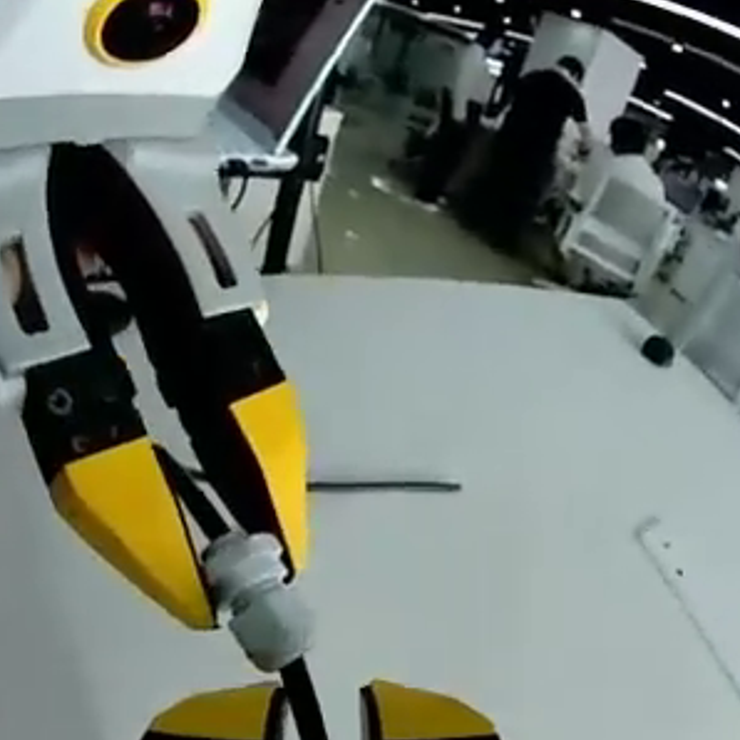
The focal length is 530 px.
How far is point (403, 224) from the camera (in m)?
2.986
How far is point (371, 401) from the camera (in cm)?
47.4
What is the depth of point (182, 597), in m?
0.107
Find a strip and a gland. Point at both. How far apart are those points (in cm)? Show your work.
Strip: at (708, 597), depth: about 39.2 cm
Gland: at (254, 582), depth: about 11.1 cm
Difference across the image: about 43.3 cm
Depth difference = 39.2 - 11.1 = 28.1 cm
Total distance = sqrt(difference across the image^2 + depth difference^2) = sqrt(43.3^2 + 28.1^2) = 51.6 cm
